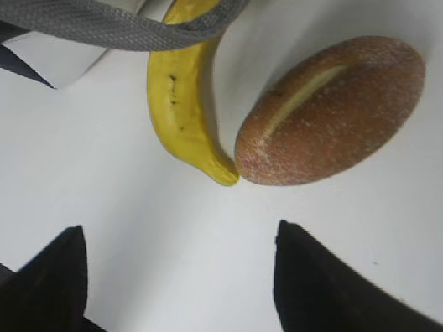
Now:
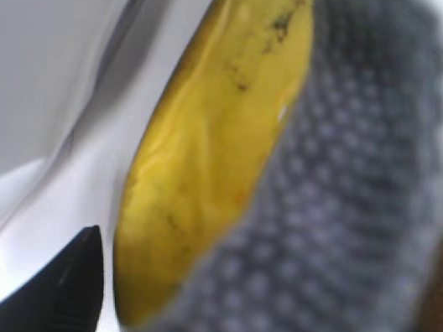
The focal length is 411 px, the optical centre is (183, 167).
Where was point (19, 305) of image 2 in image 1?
on the gripper
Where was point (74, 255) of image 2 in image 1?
on the gripper
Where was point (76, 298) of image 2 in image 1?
on the gripper
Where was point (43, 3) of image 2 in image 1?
out of view
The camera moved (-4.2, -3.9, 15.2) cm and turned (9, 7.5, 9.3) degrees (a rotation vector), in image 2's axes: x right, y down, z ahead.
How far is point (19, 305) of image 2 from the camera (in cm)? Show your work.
In image 1: it moves with the camera, so can't triangulate
Depth by eye ≈ 7.8 cm
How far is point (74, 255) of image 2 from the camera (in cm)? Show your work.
In image 1: it moves with the camera, so can't triangulate
Depth by eye ≈ 9.8 cm
